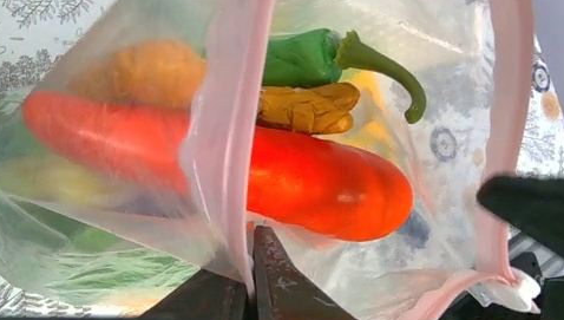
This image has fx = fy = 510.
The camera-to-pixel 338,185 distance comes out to 196mm.
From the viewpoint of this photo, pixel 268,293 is 93mm away.
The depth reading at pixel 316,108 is 205mm.
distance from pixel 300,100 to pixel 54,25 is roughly 270mm
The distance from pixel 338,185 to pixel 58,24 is 296mm.
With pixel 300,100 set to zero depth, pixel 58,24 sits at 183mm.
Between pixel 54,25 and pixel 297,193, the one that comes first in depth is pixel 297,193.
